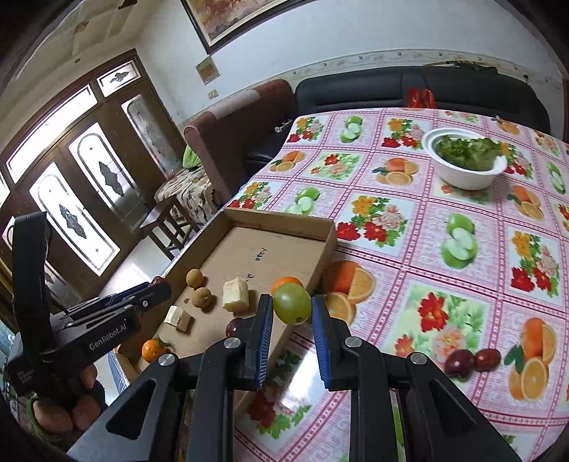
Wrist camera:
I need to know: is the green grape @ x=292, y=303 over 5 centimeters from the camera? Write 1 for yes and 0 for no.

1

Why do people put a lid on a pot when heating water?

The lid keeps heat in, so the water boils sooner.

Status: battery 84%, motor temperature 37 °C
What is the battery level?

84%

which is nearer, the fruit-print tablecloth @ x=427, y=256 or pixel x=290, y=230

The fruit-print tablecloth @ x=427, y=256.

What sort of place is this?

It looks like a dining area inside a home.

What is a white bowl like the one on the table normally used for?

Holding or serving food

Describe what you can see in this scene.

A table with a colourful patterned cloth holds an open brown box of small items and a white bowl of leafy greens. Dark gripper jaws are around a small round green item, and two dark reddish round items lie on the cloth. Behind the table are dark seats and a wooden door with glass panels.

